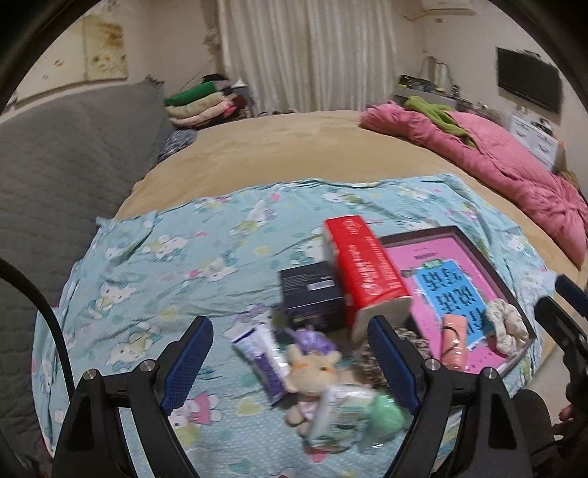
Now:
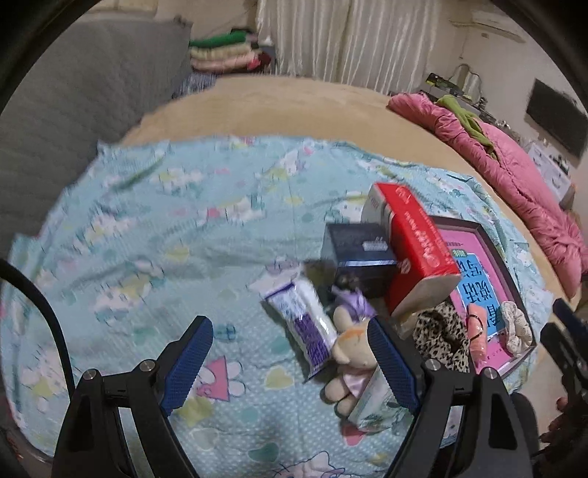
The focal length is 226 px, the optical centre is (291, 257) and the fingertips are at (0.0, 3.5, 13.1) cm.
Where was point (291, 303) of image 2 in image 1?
[252, 345]
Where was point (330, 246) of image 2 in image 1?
[282, 291]
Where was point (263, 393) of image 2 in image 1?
[237, 419]
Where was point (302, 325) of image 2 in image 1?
[261, 362]
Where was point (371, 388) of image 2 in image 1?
[319, 412]
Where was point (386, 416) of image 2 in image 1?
[340, 437]
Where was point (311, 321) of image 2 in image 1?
[267, 359]
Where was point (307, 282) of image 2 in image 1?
[266, 326]
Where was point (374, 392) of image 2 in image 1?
[321, 416]
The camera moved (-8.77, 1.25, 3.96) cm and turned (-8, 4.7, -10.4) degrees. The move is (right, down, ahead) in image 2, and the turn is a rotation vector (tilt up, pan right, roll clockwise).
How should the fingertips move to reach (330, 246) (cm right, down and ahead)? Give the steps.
Match in image 1: (282, 291)
Lens distortion: small
With the camera's turn undone = (282, 291) rotated by (8, -4.7, 10.4) degrees = (260, 256)
Parallax in x = 260 - 330 = -70 px
Pixels from centre = 260 - 291 = -31 px
Depth = (focal length × move right - pixels from centre × move ahead) / parallax = (226 × (-8.77) - (-31) × 3.96) / (-70) = (-1982.02 - (-122.76)) / (-70) = -1859.26 / (-70) = 26.6 cm
Right of the camera = (x - centre x) × depth / focal length = (330 - 291) × 26.6 / 226 = 4.6 cm
Down from the camera = (y - centre y) × depth / focal length = (246 - 257) × 26.6 / 226 = -1.3 cm
Offset = (right, down, depth) - fingertips = (4.6, -1.3, 26.6) - (0.0, 3.5, 13.1) = (4.6, -4.8, 13.5) cm
Between the fingers? no
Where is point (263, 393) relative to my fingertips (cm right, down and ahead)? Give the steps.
Match in image 1: (237, 419)
Lens distortion: too large to triangulate
Estimated depth ≈ 19.3 cm
Right of the camera ≈ -2.8 cm
Down from the camera ≈ 13.5 cm
Offset = (right, down, depth) - fingertips = (-2.8, 13.5, 19.3) - (0.0, 3.5, 13.1) = (-2.8, 10.0, 6.2) cm
Between the fingers? no
